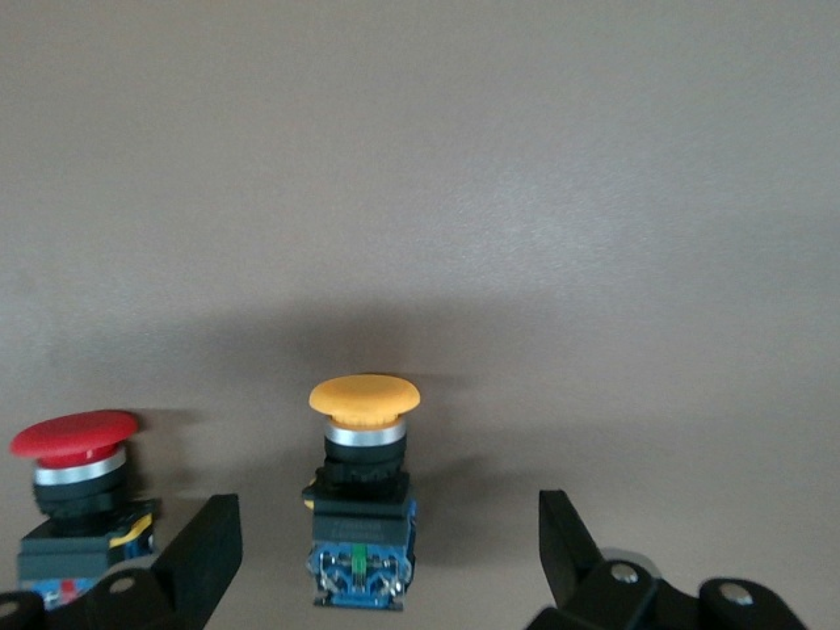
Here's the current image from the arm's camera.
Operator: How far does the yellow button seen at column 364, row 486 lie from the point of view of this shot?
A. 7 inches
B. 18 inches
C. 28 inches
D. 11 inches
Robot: A
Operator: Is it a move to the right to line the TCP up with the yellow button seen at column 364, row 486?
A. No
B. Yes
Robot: A
